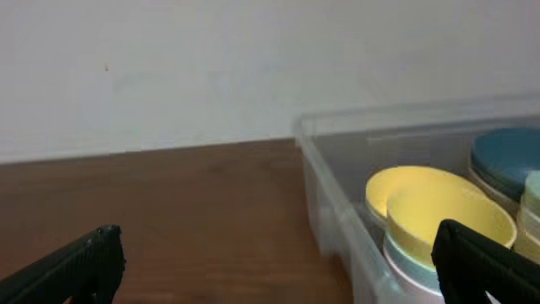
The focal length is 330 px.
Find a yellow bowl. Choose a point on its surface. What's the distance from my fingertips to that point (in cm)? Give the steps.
Where the fingertips would meet: at (268, 239), depth: about 9.5 cm
Yellow bowl: at (428, 204), depth: about 23.9 cm
Forward = object depth - fingertip depth = 23.9 - 9.5 = 14.4 cm
Right of the fingertips: about 11.7 cm
Down from the fingertips: about 2.5 cm
Straight-line distance = sqrt(forward^2 + right^2 + down^2) = sqrt(14.4^2 + 11.7^2 + 2.5^2) = 18.7 cm
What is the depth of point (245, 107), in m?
0.62
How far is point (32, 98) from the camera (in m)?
0.57
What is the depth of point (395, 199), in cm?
23.3
